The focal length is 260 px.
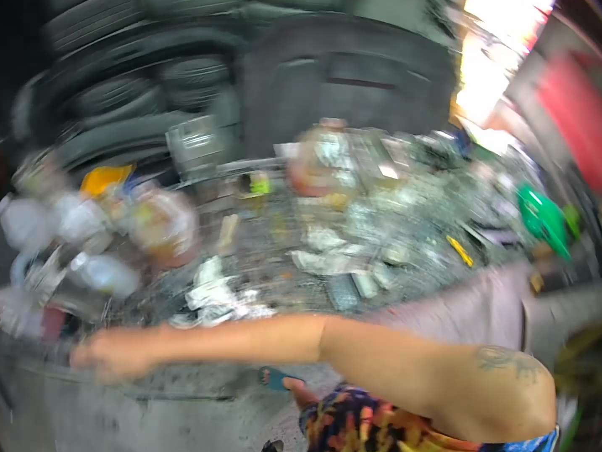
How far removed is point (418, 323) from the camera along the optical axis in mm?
1531

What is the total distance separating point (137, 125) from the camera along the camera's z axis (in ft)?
4.025

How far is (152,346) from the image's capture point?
0.245m

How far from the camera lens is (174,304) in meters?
0.635

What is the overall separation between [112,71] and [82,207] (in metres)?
1.208

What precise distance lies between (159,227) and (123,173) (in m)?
0.323

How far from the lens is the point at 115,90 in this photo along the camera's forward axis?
1.190 metres

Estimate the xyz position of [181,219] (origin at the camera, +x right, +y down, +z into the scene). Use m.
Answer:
(-0.289, -0.018, 0.579)

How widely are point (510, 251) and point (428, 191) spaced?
1.701 ft

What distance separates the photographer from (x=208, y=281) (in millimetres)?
640

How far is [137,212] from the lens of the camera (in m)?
0.502

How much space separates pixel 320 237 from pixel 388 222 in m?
0.283

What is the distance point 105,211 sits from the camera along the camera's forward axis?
568 mm

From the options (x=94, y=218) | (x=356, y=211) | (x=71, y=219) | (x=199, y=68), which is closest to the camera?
(x=71, y=219)

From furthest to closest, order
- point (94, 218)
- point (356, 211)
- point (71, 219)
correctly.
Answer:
point (356, 211) → point (94, 218) → point (71, 219)

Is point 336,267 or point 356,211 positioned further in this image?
point 356,211

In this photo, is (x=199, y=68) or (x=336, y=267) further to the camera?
(x=199, y=68)

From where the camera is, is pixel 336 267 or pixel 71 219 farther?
pixel 336 267

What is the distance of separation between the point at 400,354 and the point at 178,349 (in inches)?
9.67

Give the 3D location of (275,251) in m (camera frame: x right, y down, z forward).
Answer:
(-0.078, 0.079, 0.791)

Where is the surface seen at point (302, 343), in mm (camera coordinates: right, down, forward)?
(4, 144, 293)

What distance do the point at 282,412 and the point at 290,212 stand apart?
1.103 meters

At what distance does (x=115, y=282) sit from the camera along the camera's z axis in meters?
0.586
